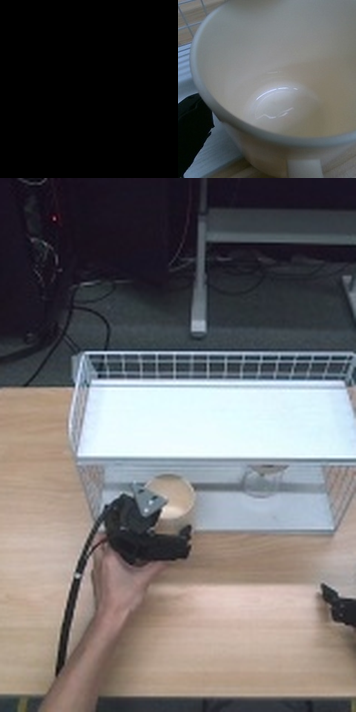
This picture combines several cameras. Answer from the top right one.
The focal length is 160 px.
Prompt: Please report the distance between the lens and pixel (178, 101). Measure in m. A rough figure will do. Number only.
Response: 0.15

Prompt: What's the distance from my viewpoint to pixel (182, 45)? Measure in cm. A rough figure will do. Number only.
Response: 19

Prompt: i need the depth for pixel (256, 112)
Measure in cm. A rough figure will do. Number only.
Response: 13

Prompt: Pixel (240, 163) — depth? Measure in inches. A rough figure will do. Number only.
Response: 5

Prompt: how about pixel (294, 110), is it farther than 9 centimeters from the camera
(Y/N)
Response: Y

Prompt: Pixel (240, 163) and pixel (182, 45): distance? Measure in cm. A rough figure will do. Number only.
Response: 15

